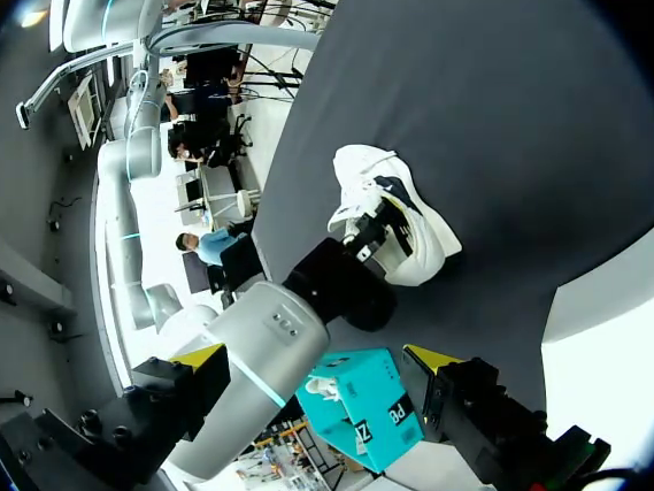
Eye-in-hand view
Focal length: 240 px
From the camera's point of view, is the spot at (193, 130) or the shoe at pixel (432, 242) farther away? spot at (193, 130)
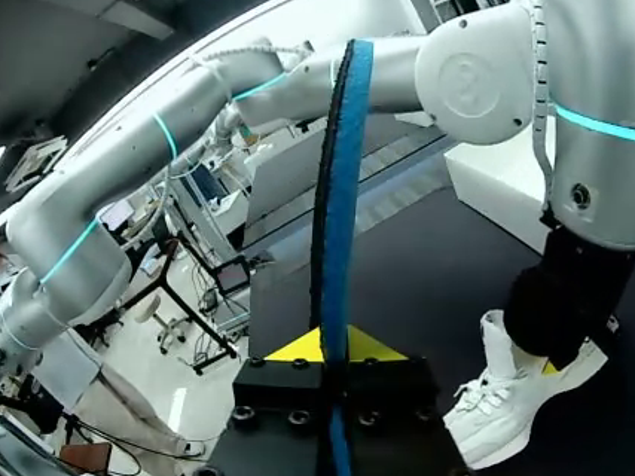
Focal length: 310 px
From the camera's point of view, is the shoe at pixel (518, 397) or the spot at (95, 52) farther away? spot at (95, 52)
